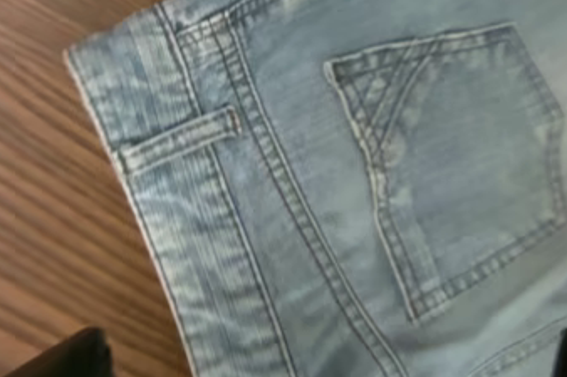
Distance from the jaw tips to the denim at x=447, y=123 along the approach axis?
19.3 cm
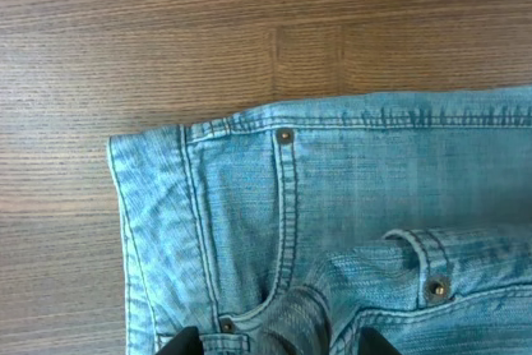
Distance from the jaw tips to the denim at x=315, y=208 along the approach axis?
13.1 cm
